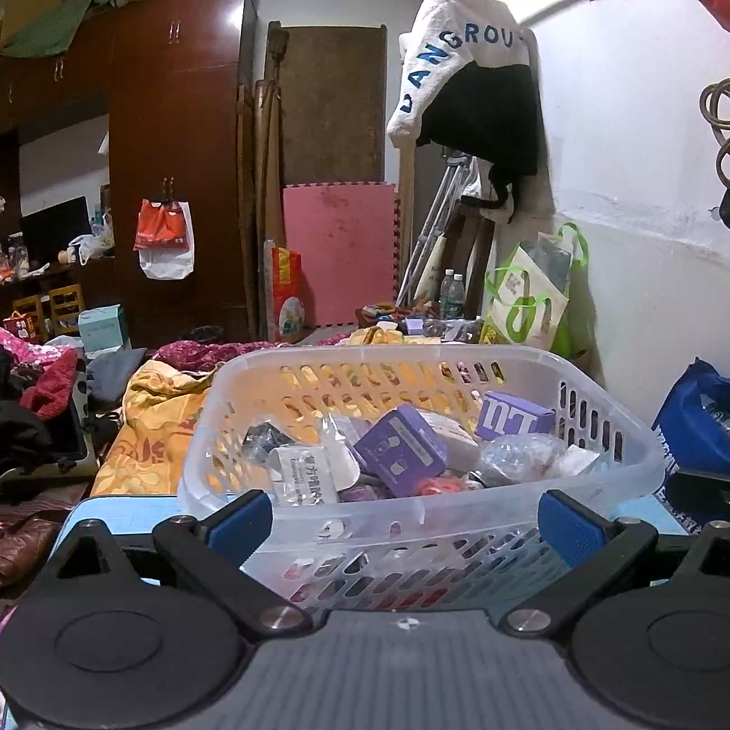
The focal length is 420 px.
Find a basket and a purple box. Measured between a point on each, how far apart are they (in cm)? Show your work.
Basket: pixel (467, 548), depth ~ 22.0 cm
Purple box: pixel (505, 414), depth ~ 34.2 cm
Gap in the image plane ~ 8.5 cm
Depth gap = 34.2 - 22.0 = 12.2 cm
Distance = sqrt(gap in the image plane**2 + depth gap**2) = sqrt(8.5**2 + 12.2**2) = 14.9 cm
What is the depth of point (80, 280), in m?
1.855
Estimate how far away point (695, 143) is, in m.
0.558
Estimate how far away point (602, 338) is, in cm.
98.5
